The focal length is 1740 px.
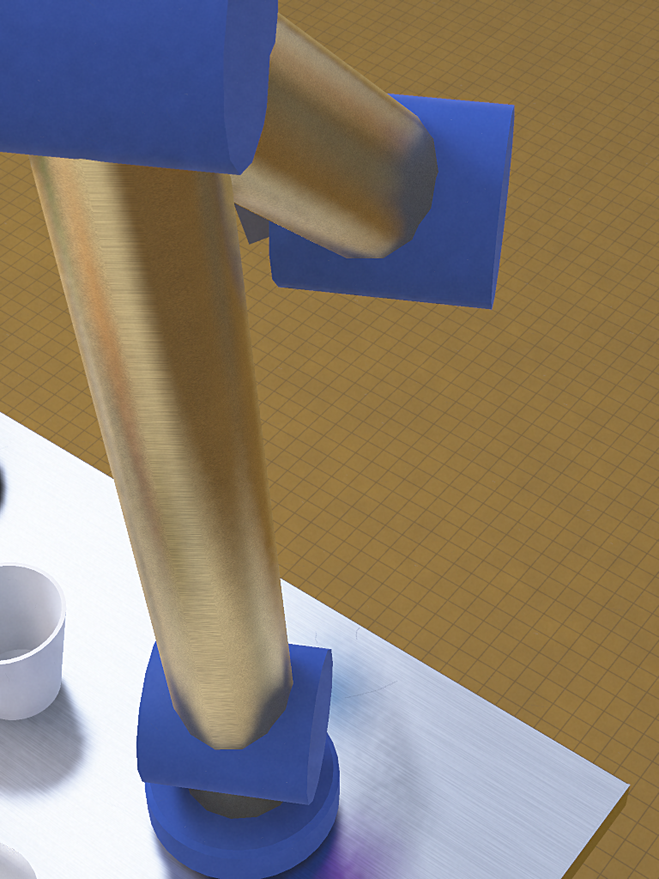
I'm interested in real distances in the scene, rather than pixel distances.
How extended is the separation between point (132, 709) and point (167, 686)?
0.555 ft

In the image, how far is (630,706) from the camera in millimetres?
2220

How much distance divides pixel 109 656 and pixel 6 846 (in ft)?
1.119

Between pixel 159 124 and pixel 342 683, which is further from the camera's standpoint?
pixel 342 683

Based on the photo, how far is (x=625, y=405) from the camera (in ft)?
8.507

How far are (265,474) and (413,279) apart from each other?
0.397ft

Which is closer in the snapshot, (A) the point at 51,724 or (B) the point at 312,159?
(B) the point at 312,159

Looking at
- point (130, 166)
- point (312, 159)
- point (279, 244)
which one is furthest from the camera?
point (279, 244)

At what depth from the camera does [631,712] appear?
2213 millimetres

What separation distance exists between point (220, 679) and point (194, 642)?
0.046m

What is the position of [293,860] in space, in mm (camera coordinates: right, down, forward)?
(-24, 272, 1125)

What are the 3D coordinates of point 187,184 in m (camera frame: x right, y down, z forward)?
(-0.052, -0.094, 0.643)

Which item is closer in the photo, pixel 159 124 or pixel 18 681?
pixel 159 124

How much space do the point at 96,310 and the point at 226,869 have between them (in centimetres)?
52.9

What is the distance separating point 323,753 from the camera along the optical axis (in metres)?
1.138

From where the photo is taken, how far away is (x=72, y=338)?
2701 millimetres

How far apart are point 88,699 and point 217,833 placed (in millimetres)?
166

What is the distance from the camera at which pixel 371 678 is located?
1.239 meters

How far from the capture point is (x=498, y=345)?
8.807 ft

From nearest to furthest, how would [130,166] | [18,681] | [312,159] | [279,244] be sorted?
[130,166], [312,159], [279,244], [18,681]

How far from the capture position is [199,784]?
3.542 feet

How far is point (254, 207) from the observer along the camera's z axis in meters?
0.725

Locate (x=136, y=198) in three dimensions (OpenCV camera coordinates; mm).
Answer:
(-70, -88, 635)
